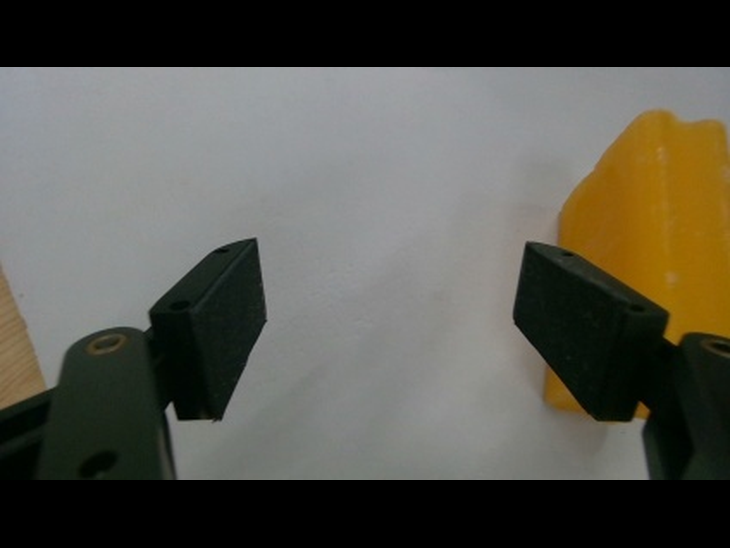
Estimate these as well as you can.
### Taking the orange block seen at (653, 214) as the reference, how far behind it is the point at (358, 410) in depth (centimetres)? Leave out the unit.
2.9

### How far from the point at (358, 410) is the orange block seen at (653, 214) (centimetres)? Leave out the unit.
12.7

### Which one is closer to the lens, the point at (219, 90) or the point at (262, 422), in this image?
point at (262, 422)

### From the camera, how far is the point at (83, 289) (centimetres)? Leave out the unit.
16.8

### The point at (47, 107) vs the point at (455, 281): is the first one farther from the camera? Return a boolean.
true

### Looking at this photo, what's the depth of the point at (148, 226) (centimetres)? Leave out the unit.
18.3

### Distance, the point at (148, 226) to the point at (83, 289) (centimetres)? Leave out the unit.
4.0

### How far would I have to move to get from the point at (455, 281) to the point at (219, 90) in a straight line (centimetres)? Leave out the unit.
18.3

